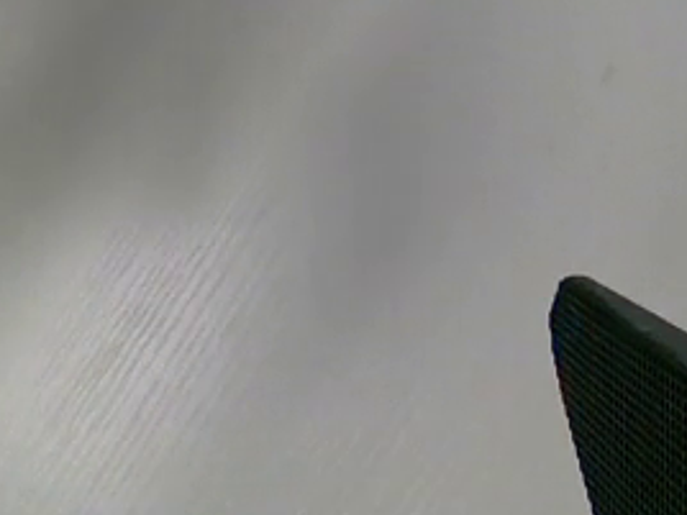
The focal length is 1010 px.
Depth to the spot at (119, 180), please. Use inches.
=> 10 inches
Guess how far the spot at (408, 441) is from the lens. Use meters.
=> 0.31 meters
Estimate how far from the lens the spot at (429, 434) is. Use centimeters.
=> 31 centimeters
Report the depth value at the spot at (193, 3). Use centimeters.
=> 26 centimeters
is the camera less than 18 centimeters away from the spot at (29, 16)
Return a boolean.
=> False
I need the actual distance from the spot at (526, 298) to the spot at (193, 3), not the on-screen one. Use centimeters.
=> 13 centimeters
